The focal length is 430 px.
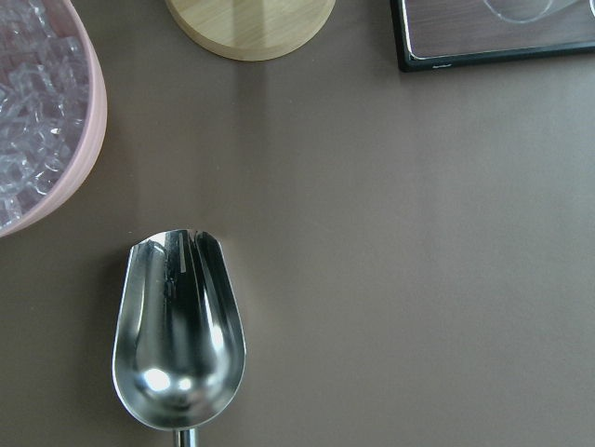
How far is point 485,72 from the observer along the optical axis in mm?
370

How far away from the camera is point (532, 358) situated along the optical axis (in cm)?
36.4

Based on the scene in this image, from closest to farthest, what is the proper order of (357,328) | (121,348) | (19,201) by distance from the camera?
1. (19,201)
2. (121,348)
3. (357,328)

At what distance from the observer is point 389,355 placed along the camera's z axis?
35.9 cm

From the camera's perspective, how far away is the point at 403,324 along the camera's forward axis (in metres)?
0.361

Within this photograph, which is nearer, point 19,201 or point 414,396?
point 19,201

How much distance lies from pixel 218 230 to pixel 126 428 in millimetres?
177

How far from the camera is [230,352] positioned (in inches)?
12.83

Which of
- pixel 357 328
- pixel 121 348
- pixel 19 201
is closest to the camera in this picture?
pixel 19 201

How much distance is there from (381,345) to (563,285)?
165mm

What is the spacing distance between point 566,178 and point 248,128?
10.87 inches

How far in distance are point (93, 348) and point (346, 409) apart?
0.698 feet

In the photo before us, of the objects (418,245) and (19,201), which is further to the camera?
(418,245)

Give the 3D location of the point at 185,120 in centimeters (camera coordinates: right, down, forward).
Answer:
(-9.4, -8.4, 35.8)

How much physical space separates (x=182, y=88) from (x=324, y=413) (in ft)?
0.965

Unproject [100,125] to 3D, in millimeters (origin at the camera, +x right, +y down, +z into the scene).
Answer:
(-131, -64, 286)

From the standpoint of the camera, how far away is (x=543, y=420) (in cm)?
36.3

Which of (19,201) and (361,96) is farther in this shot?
(361,96)

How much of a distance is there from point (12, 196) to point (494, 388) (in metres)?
0.395

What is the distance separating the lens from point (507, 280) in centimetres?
36.5

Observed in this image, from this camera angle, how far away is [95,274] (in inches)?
13.81

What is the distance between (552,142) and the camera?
370 mm

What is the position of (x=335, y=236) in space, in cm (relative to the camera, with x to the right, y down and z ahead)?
(3.1, 1.2, 36.0)
